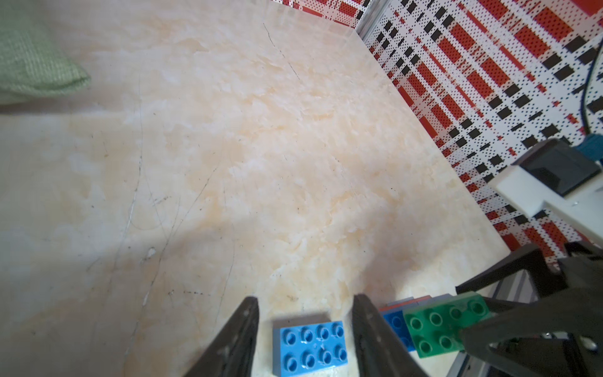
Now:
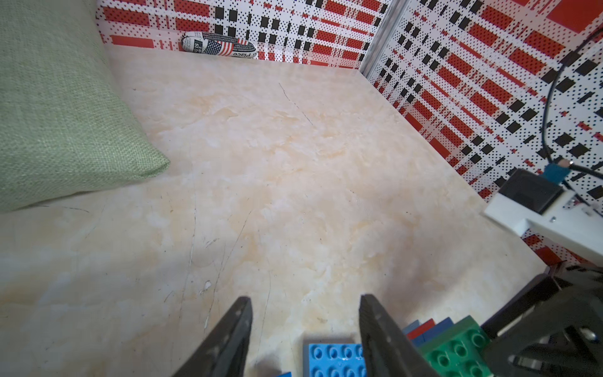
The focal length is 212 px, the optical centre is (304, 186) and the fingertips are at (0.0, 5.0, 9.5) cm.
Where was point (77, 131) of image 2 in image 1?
out of view
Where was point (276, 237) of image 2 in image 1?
[245, 201]
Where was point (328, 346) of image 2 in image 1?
[302, 328]
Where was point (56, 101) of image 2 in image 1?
out of view
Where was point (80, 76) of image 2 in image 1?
out of view
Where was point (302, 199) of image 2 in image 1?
[281, 161]
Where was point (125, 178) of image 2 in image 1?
[6, 89]
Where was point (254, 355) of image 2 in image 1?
[207, 338]
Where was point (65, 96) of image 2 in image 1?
out of view
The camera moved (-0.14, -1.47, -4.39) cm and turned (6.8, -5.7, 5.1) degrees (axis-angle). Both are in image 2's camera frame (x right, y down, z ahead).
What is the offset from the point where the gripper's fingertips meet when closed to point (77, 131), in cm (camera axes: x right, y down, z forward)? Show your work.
Same point in image 1: out of view, so can't triangulate
Depth by eye ≈ 15.3 cm
Right of the camera ≈ -16.5 cm
Down from the camera ≈ -3.7 cm
Offset = (right, down, depth) − fingertips = (-16.5, -3.7, 15.3) − (0.0, 5.0, 9.5) = (-16.5, -8.7, 5.8) cm
Would the fingertips close on that exact spot? no
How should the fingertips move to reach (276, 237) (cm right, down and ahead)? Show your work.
Same point in image 1: (245, 201)
Lens distortion: small
Corrected for the turn = (245, 201) rotated by (-6.8, 5.7, -5.1) degrees = (269, 230)
Parallax in x = 269 − 276 = -7 px, too small to triangulate
Depth by eye ≈ 28.0 cm
Right of the camera ≈ -3.7 cm
Down from the camera ≈ 6.3 cm
Offset = (right, down, depth) − fingertips = (-3.7, 6.3, 28.0) − (0.0, 5.0, 9.5) = (-3.7, 1.3, 18.5) cm
Would the fingertips close on that exact spot? no
